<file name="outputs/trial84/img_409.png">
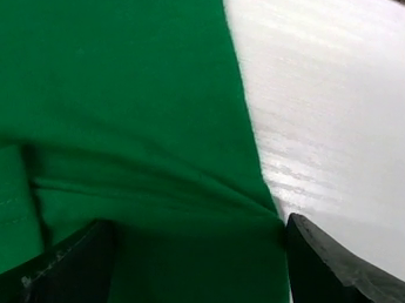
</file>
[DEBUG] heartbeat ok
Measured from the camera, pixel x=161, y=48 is 5.8 inches away.
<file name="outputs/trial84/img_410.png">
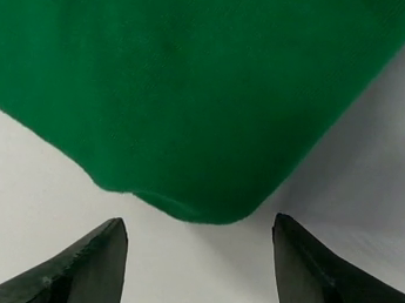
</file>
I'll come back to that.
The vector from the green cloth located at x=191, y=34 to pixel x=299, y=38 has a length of 1.1 inches.
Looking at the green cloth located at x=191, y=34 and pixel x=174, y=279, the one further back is pixel x=174, y=279.
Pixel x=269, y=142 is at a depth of 4.8 inches.
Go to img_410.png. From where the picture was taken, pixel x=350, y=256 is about 5.9 inches away.
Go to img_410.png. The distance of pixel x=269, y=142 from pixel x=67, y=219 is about 4.9 inches.
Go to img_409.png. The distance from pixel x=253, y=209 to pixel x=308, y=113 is 1.5 inches.
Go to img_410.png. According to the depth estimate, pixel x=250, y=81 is 4.5 inches from the camera.
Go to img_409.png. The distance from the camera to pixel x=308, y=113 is 6.2 inches.
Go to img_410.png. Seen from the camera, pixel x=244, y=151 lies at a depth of 5.0 inches.
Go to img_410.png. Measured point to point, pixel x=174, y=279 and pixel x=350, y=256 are 3.2 inches apart.
